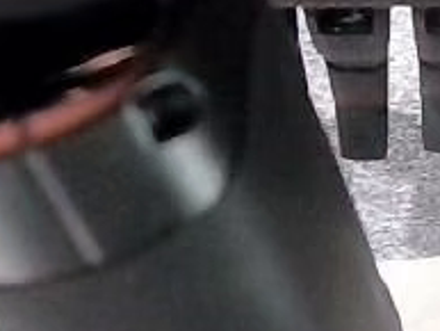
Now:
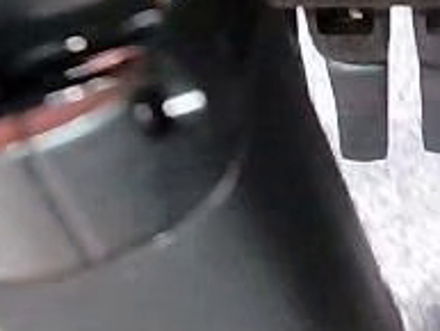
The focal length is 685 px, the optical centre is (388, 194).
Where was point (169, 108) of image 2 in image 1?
moved
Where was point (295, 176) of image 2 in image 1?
on the gripper
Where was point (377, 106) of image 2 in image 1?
on the gripper
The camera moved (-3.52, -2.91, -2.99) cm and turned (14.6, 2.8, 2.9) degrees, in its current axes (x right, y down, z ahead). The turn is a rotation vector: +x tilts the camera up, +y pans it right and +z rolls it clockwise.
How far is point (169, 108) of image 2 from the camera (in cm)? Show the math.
Same point in image 1: it moved, so can't triangulate
Depth ≈ 5.1 cm
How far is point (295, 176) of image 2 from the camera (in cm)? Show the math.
Same point in image 1: it moves with the camera, so can't triangulate
Depth ≈ 6.3 cm
